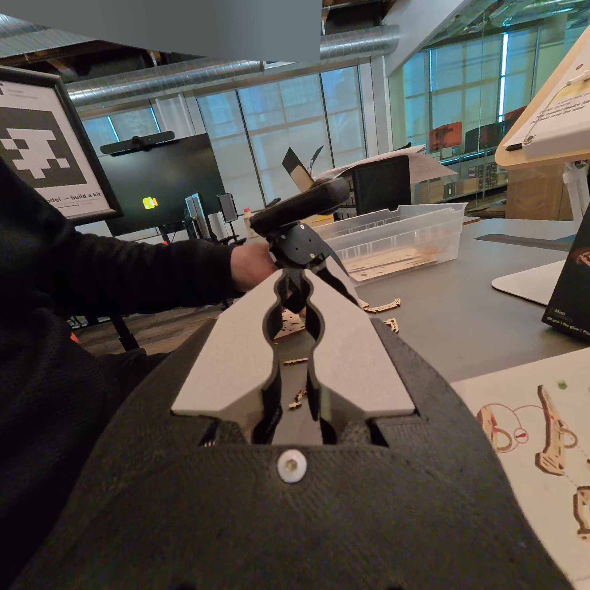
From the lens, the black box located at [571, 287] is about 0.226 metres away.
Relative to point [43, 317], point [422, 205] is further back by 0.320 metres.
Point [493, 9] is farther from the camera than the picture instruction sheet located at [526, 447] by 3.395 metres.
Looking at point [12, 229] and point [308, 316], what sits nearer the lens is point [308, 316].
Along the camera's viewing axis, point [274, 304] is 0.102 metres out.
